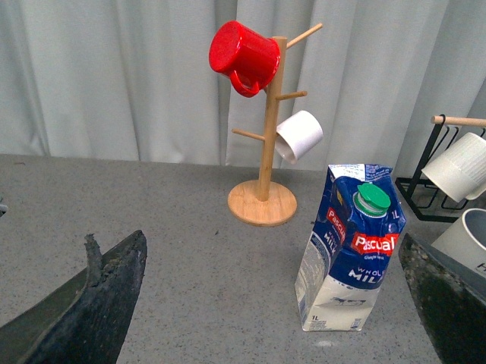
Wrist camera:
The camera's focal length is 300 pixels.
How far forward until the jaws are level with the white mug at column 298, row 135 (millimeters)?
389 mm
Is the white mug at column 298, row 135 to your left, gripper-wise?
Nope
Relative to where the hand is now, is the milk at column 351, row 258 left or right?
Right
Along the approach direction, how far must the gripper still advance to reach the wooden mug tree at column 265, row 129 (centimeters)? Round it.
39 cm
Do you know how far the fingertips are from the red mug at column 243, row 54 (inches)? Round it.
13 in
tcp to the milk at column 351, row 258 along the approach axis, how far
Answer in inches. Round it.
5 in
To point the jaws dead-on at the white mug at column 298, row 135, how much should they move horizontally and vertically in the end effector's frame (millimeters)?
Right by 81 mm / down by 107 mm
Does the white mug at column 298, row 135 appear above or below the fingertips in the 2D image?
Above
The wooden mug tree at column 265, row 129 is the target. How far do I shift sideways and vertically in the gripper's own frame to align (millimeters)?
Right by 27 mm / down by 97 mm
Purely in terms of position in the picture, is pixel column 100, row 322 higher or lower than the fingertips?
Lower
